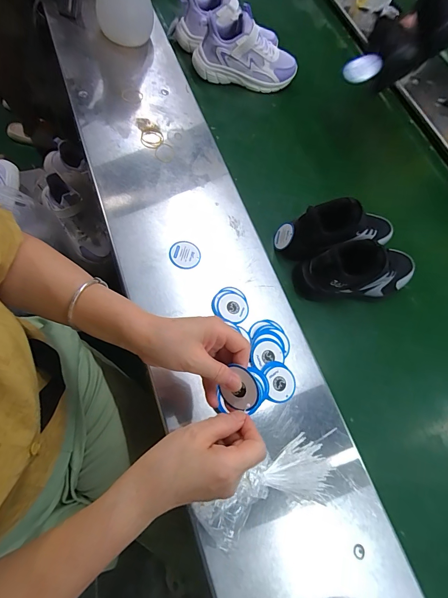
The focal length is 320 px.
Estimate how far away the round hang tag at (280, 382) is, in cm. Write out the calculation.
Endpoints: (278, 362), (278, 403)
Actual size ~ 5.7 cm
Size in the image = 403 - 362 = 41 px
Depth = focal length * actual size / size in the image = 320 * 5.7 / 41 = 44.5 cm
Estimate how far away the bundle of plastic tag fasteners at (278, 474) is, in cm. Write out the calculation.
Endpoints: (196, 519), (336, 429)
Actual size ~ 19.8 cm
Size in the image = sqrt((336 - 196)**2 + (519 - 429)**2) = 166 px
Depth = focal length * actual size / size in the image = 320 * 19.8 / 166 = 38.2 cm
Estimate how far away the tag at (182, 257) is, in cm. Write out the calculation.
Endpoints: (168, 255), (201, 255)
Actual size ~ 5.0 cm
Size in the image = 201 - 168 = 33 px
Depth = focal length * actual size / size in the image = 320 * 5.0 / 33 = 48.5 cm
